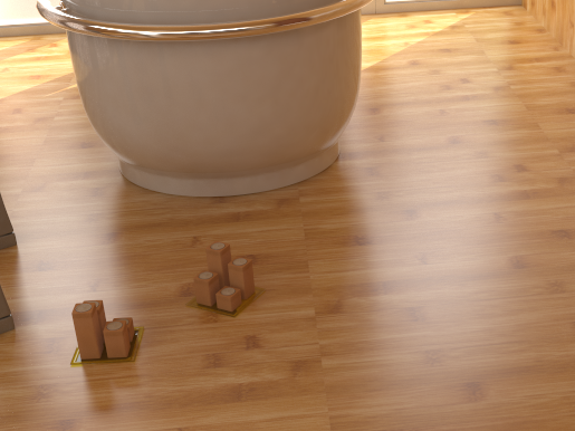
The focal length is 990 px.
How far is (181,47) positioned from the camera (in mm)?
2589

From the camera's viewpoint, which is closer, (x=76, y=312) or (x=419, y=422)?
(x=419, y=422)

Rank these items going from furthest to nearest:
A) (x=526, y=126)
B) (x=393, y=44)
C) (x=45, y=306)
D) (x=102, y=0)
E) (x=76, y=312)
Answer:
(x=393, y=44), (x=526, y=126), (x=102, y=0), (x=45, y=306), (x=76, y=312)

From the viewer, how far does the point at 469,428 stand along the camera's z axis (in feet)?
6.26

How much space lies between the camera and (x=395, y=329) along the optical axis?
7.35ft

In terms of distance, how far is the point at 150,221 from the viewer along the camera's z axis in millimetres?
2828

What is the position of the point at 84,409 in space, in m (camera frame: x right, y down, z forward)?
(-0.42, 0.40, 2.06)

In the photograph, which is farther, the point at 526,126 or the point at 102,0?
the point at 526,126

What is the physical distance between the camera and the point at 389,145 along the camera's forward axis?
322 cm

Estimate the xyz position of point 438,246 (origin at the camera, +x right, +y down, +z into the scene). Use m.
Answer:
(0.40, 0.08, 2.59)

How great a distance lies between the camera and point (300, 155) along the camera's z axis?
291 centimetres

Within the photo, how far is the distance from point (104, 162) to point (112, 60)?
61 cm

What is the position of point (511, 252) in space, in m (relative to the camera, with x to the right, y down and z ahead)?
(0.58, 0.10, 2.53)

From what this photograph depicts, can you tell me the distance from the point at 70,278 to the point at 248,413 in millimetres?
769

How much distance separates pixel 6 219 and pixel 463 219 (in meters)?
1.24

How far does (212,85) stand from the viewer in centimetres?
264

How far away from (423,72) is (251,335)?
191cm

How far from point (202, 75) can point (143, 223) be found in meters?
0.47

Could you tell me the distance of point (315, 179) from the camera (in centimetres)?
302

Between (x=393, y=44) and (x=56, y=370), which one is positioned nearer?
(x=56, y=370)

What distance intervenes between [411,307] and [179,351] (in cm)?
55

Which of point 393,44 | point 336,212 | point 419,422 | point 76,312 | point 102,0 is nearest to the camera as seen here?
point 419,422

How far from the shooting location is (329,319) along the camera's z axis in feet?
7.54
